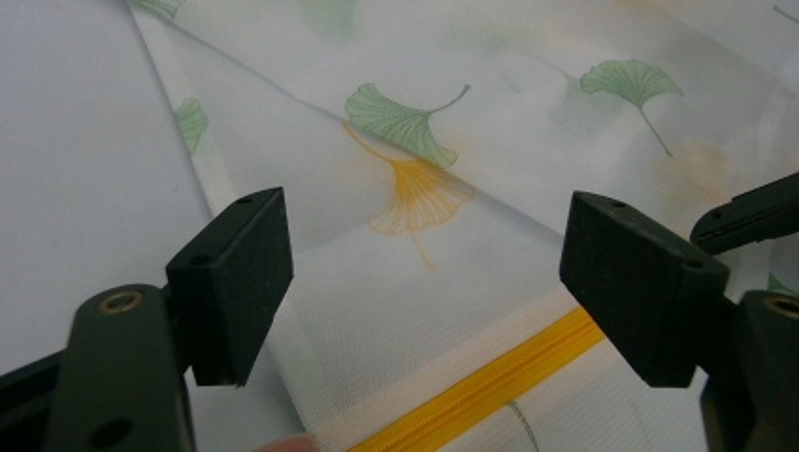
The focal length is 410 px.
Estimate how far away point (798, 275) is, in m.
0.162
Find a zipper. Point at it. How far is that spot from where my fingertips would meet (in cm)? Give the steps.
Where the fingertips would meet: pixel (417, 208), depth ≈ 10.8 cm
Zipper: pixel (489, 387), depth ≈ 12.4 cm
Ahead = object depth - fingertip depth = 12.4 - 10.8 = 1.6 cm
Right of the fingertips ≈ 2.2 cm
Down from the fingertips ≈ 5.4 cm
Straight-line distance = √(ahead² + right² + down²) = √(1.6² + 2.2² + 5.4²) = 6.0 cm
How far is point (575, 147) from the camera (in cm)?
18.3
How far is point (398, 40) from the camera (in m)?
0.209
